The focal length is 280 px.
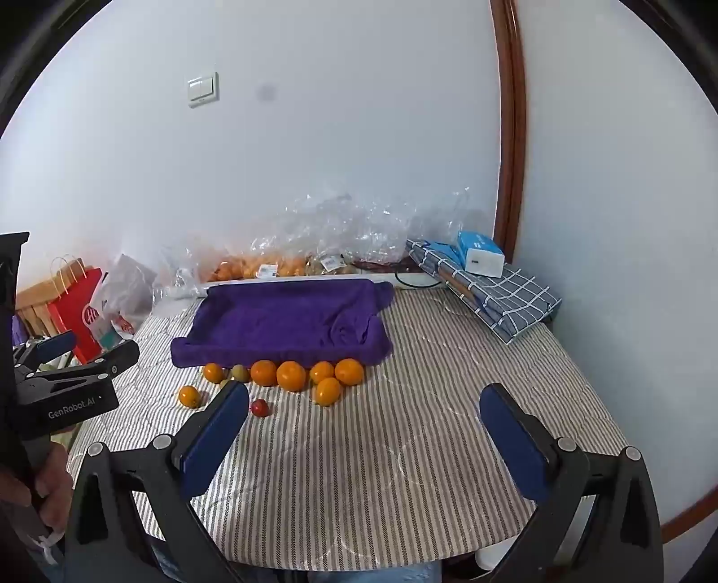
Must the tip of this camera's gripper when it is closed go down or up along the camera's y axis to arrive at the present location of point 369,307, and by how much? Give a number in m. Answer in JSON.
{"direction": "up", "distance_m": 0.032}

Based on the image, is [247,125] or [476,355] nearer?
[476,355]

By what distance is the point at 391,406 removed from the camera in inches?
13.84

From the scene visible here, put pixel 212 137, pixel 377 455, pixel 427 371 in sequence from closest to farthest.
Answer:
pixel 377 455 → pixel 427 371 → pixel 212 137

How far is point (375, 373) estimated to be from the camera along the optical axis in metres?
0.403

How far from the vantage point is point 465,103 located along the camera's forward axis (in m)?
0.543

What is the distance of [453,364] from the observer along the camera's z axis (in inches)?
16.08

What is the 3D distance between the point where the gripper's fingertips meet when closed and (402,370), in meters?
0.290

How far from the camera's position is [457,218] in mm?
680

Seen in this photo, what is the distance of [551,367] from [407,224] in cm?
44.4

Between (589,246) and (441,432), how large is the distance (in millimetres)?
459

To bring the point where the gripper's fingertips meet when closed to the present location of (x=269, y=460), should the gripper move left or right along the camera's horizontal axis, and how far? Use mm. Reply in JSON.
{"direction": "left", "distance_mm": 115}

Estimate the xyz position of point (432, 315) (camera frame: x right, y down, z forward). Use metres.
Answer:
(0.130, 0.021, 0.519)

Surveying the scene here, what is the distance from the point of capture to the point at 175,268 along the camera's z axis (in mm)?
534

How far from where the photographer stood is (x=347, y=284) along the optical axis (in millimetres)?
562

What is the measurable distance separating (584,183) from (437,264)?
0.372 metres

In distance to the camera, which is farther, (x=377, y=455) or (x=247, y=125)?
(x=247, y=125)

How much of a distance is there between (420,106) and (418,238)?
1.135 ft

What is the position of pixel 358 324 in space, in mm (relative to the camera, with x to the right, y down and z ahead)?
(-9, 33, 470)

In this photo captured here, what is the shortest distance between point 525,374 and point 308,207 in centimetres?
60.5

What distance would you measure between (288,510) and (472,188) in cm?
79.7

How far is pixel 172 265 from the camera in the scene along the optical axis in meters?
0.534

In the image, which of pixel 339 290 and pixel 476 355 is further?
pixel 339 290

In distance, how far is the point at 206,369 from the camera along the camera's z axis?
0.373 meters

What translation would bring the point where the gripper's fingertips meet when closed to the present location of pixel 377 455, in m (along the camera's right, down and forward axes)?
(0.014, 0.140, 0.161)

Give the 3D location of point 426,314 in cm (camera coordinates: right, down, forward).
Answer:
(12.1, 1.7, 52.5)

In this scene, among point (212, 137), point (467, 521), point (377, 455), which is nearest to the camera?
point (467, 521)
